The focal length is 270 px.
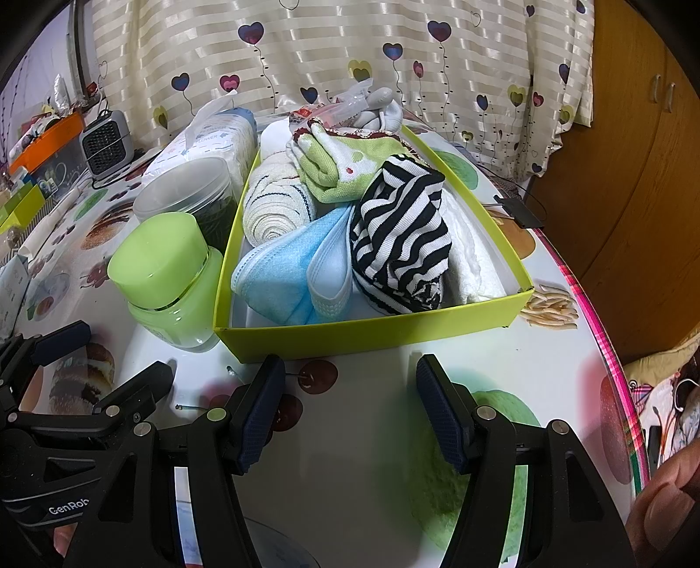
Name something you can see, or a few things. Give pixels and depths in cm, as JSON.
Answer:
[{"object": "striped sock", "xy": [400, 238], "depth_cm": 10.9}, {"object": "green jar", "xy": [168, 279], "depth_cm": 9.2}, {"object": "rolled towel", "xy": [274, 205], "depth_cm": 13.1}, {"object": "yellow-green box", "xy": [372, 334], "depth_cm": 11.5}]

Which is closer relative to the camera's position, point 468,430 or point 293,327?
point 468,430

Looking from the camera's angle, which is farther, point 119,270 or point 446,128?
point 446,128

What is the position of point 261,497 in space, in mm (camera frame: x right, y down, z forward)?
(-37, 88, 87)

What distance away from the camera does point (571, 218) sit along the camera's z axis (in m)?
0.640

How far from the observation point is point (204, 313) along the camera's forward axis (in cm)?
11.3

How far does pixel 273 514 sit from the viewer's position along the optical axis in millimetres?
83

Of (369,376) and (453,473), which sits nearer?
(453,473)

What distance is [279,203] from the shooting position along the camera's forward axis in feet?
0.437

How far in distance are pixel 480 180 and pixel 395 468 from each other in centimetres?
27.4

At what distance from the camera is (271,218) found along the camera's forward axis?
12.8 centimetres

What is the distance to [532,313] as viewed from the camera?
14.0 centimetres

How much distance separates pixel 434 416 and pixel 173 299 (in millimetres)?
115

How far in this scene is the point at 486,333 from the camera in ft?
0.440

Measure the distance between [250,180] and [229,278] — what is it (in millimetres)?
73

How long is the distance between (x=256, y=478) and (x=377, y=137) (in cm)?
18.6

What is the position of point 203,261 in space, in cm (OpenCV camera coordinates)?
(-6.7, -1.5, 11.1)

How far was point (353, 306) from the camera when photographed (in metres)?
0.132
